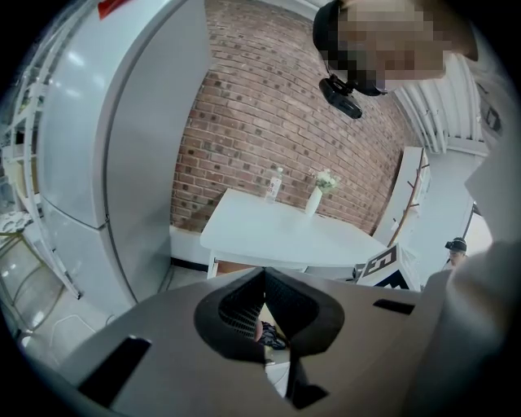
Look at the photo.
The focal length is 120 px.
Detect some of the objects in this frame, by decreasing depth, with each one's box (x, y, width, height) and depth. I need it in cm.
white flower vase: [304, 187, 18, 30], 77.0 cm
clear plastic bottle: [265, 167, 18, 36], 73.0 cm

